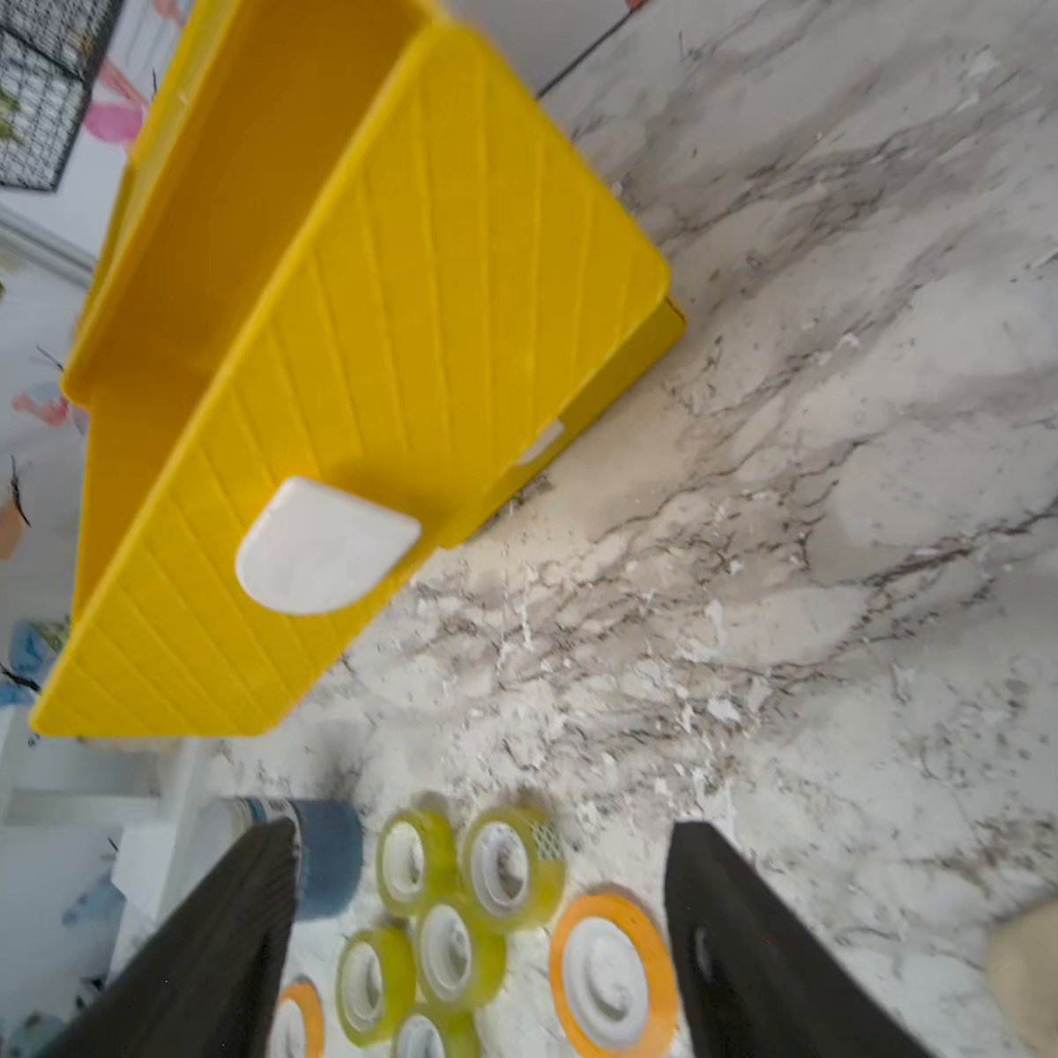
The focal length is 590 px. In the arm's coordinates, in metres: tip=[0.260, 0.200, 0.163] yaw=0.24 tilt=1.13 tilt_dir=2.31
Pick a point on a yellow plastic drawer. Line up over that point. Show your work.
Yellow plastic drawer: at (379, 284)
Where the gripper would land: (814, 853)
Gap right in the image ≈ 0.011 m (measured parallel to the ground, though from here the point appears left of the landing spot)
Gap up in the image ≈ 0.084 m
Image right, in the arm's axes = (cos(yaw), sin(yaw)) = (cos(0.24), sin(0.24)) = (0.971, 0.238)
Image up, in the arm's axes = (-sin(yaw), cos(yaw)) = (-0.238, 0.971)
Move = gap right × image right + gap up × image up = 0.011 × (0.971, 0.238) + 0.084 × (-0.238, 0.971) = (-0.009, 0.084) m
Goal = tip + move = (0.260, 0.200) + (-0.009, 0.084) = (0.251, 0.284) m
Distance to move = √((-0.009)² + 0.084²) = 0.084 m
Lined up already (within 0.02 m)? 0.084 ≥ 0.02, so no
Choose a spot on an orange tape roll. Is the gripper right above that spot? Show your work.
Orange tape roll: at (614, 975)
Where the gripper would land: (814, 853)
Gap right in the image ≈ -0.083 m
Gap up in the image ≈ -0.042 m
Image right, in the arm's axes = (cos(yaw), sin(yaw)) = (cos(0.24), sin(0.24)) = (0.971, 0.238)
Image up, in the arm's axes = (-sin(yaw), cos(yaw)) = (-0.238, 0.971)
Move = gap right × image right + gap up × image up = -0.083 × (0.971, 0.238) + (-0.042) × (-0.238, 0.971) = (-0.071, -0.061) m
Goal = tip + move = (0.260, 0.200) + (-0.071, -0.061) = (0.189, 0.139) m
Distance to move = √((-0.071)² + (-0.061)²) = 0.094 m
Lined up (within 0.02 m)? 0.094 ≥ 0.02, so no
